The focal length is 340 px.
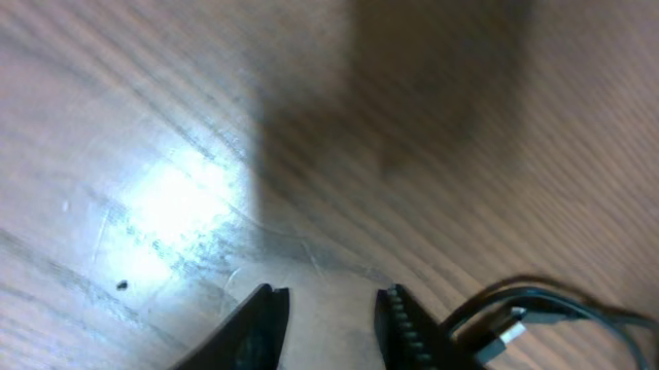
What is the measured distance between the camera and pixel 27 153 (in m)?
0.117

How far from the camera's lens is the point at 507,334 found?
0.538 ft

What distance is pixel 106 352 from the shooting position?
5.55 inches

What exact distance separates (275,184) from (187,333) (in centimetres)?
7.7

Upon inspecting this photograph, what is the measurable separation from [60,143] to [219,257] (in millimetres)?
70

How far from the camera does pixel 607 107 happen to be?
0.143 meters

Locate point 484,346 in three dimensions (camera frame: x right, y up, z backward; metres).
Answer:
(0.074, -0.078, -0.160)

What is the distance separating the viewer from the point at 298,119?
0.416 ft

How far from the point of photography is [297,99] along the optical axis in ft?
0.410

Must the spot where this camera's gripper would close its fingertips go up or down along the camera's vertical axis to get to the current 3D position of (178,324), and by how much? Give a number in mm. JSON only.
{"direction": "down", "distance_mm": 26}

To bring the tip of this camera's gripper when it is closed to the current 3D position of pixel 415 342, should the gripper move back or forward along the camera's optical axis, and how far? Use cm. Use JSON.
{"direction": "back", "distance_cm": 3.0}

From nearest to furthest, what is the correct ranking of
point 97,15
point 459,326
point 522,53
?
1. point 97,15
2. point 522,53
3. point 459,326

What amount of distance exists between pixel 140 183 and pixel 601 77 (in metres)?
0.192

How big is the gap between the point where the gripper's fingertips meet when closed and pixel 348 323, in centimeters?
6.6

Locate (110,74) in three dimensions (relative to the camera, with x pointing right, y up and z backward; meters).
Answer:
(-0.076, 0.039, -0.115)

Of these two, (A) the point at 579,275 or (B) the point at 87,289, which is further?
(A) the point at 579,275

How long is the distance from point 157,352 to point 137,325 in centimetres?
1.6

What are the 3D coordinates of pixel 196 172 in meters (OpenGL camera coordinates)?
(-0.051, 0.005, -0.127)

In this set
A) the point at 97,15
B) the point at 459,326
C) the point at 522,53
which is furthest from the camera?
the point at 459,326

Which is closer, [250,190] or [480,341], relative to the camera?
[250,190]

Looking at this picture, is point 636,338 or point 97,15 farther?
point 636,338

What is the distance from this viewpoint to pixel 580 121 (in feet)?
0.469

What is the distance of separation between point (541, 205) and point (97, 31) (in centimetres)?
18.8

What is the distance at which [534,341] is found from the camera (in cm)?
17.1

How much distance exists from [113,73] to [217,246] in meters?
0.073

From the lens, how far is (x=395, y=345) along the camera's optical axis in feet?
0.263

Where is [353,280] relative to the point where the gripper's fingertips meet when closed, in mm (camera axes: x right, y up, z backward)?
(11, -8, -53)
